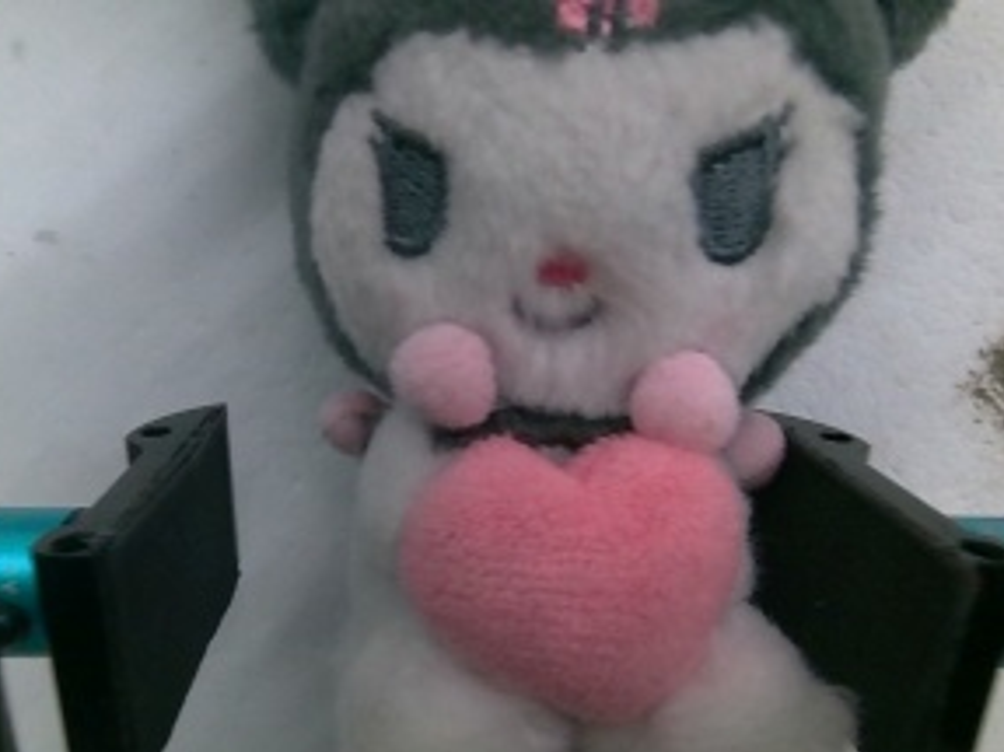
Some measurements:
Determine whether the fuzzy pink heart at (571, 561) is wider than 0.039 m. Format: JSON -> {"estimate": false}
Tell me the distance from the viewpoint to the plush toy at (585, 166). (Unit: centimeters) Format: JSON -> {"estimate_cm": 5.5}
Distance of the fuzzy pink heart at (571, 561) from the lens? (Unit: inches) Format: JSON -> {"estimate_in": 2.1}
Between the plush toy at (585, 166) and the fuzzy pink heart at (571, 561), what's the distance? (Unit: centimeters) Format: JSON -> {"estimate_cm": 2.9}
